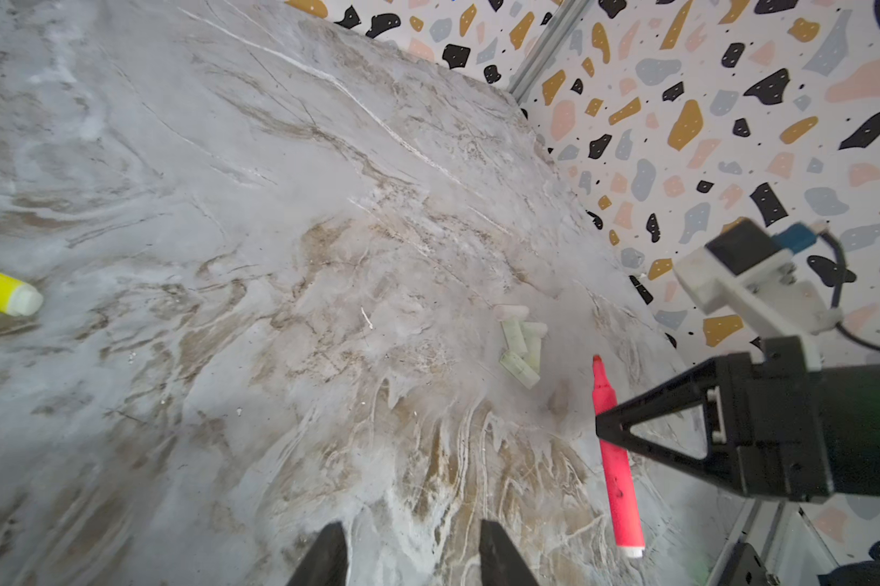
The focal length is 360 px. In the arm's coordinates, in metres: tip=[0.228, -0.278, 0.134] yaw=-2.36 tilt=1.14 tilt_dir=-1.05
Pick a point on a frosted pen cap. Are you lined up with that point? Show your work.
Frosted pen cap: at (25, 301)
Going straight down, the gripper lands at: (290, 579)
Error right in the picture ≈ -0.145 m
Error up in the picture ≈ 0.100 m
Picture right, in the arm's axes = (cos(yaw), sin(yaw)) = (cos(-2.36), sin(-2.36)) = (-0.710, -0.704)
Picture up, in the arm's axes = (-sin(yaw), cos(yaw)) = (0.704, -0.710)
Move = error right * picture right + error up * picture up = -0.145 * (-0.710, -0.704) + 0.100 * (0.704, -0.710) = (0.173, 0.031) m
Goal = tip + move = (0.228, -0.278) + (0.173, 0.031) = (0.401, -0.247) m
Distance to move = sqrt(0.173^2 + 0.031^2) = 0.176 m
Lined up (within 0.02 m)? 0.176 >= 0.02, so no
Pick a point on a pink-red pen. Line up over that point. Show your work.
Pink-red pen: at (628, 535)
Going straight down, the gripper lands at: (290, 579)
Error right in the picture ≈ 0.184 m
Error up in the picture ≈ 0.023 m
Picture right, in the arm's axes = (cos(yaw), sin(yaw)) = (cos(-2.36), sin(-2.36)) = (-0.710, -0.704)
Picture up, in the arm's axes = (-sin(yaw), cos(yaw)) = (0.704, -0.710)
Move = error right * picture right + error up * picture up = 0.184 * (-0.710, -0.704) + 0.023 * (0.704, -0.710) = (-0.114, -0.146) m
Goal = tip + move = (0.228, -0.278) + (-0.114, -0.146) = (0.114, -0.424) m
Distance to move = sqrt((-0.114)^2 + (-0.146)^2) = 0.185 m
Lined up already (within 0.02 m)? 0.185 >= 0.02, so no
